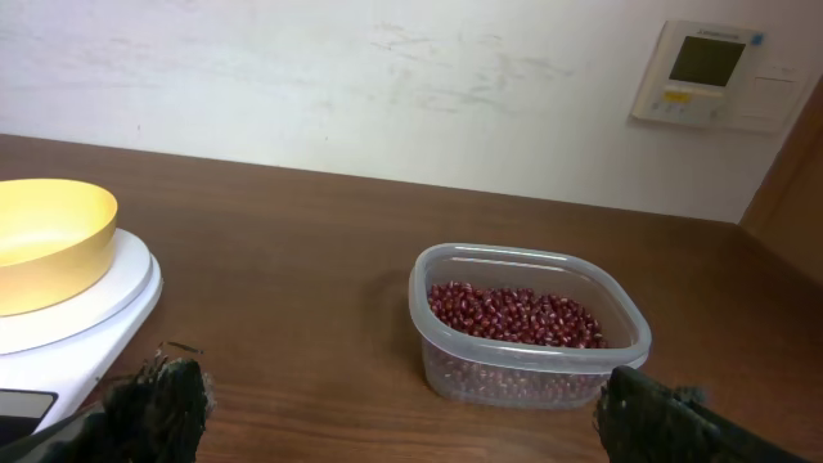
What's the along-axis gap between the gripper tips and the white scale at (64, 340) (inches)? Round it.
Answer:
5 in
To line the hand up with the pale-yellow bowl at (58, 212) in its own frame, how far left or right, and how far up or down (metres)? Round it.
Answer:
left by 0.27 m; down by 0.05 m
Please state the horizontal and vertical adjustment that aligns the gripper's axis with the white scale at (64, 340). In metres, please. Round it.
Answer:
left by 0.22 m; down by 0.10 m
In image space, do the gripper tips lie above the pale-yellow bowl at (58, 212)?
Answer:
no
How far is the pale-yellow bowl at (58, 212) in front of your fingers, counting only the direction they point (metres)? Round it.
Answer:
0.23 m
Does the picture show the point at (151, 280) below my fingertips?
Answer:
no
